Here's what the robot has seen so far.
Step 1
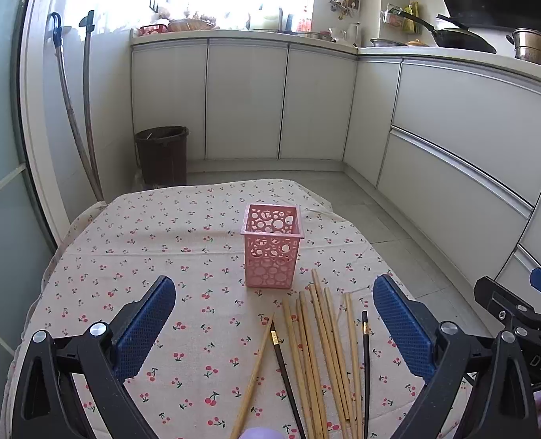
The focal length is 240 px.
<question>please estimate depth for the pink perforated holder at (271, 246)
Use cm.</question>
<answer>30.9cm</answer>
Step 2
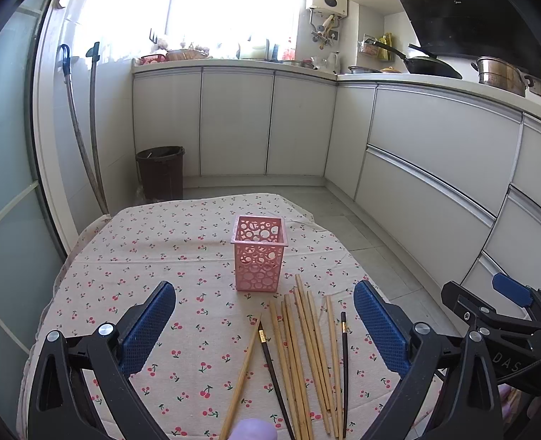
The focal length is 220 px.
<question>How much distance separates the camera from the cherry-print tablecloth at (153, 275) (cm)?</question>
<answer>34.7cm</answer>
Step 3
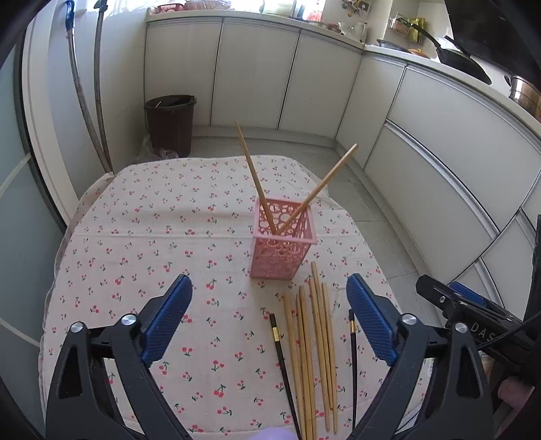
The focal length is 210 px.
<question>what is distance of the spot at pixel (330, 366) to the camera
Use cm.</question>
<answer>22.6cm</answer>
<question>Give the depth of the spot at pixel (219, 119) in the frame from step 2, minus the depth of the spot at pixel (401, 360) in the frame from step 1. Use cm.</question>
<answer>87.4cm</answer>
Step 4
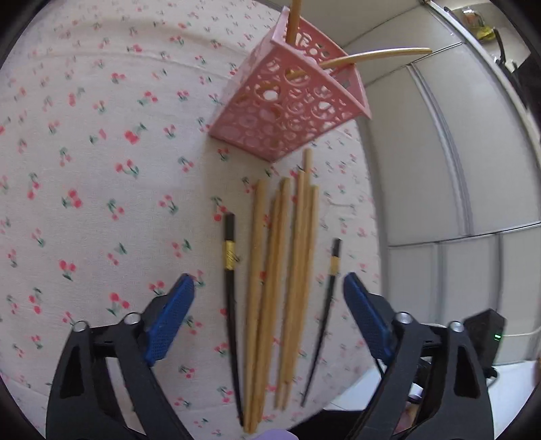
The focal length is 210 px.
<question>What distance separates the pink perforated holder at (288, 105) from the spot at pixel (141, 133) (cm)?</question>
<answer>11.2cm</answer>
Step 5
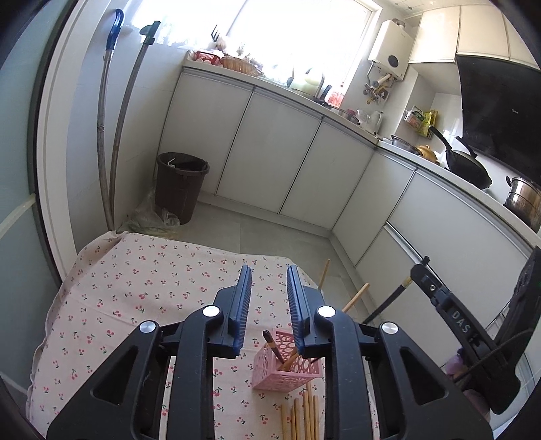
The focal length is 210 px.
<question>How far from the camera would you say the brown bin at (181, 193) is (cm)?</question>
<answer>86.5cm</answer>
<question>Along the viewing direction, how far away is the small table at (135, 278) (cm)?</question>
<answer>35.1cm</answer>
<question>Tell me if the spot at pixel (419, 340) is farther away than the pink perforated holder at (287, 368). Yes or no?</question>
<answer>yes</answer>
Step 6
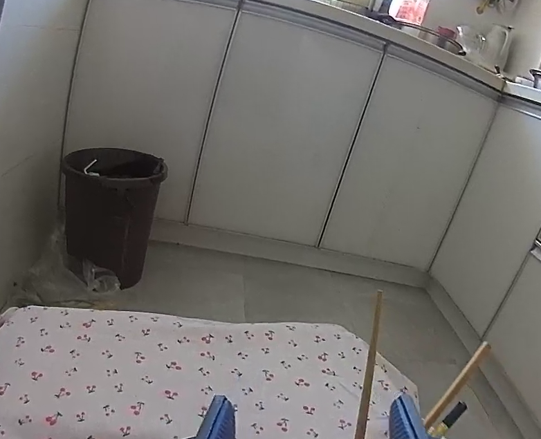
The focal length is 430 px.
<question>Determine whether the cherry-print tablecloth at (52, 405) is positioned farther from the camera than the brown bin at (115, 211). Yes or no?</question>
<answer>no</answer>
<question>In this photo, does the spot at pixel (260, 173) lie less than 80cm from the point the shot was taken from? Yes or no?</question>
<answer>no</answer>
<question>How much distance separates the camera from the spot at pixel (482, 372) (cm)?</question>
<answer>104.0cm</answer>
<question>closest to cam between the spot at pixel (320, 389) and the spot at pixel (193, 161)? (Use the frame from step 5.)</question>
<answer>the spot at pixel (320, 389)</answer>
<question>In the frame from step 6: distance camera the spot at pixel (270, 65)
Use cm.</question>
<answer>108.7cm</answer>
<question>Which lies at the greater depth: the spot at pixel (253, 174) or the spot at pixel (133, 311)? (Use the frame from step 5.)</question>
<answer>the spot at pixel (253, 174)</answer>
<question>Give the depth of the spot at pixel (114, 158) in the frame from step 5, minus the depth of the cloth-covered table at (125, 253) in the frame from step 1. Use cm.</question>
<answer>5.8cm</answer>
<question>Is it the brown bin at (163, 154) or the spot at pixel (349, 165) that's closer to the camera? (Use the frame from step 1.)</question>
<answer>the brown bin at (163, 154)</answer>
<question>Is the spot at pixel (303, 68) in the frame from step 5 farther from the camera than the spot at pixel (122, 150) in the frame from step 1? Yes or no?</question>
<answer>yes</answer>
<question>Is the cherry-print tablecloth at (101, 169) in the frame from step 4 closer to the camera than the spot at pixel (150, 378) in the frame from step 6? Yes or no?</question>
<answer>yes</answer>
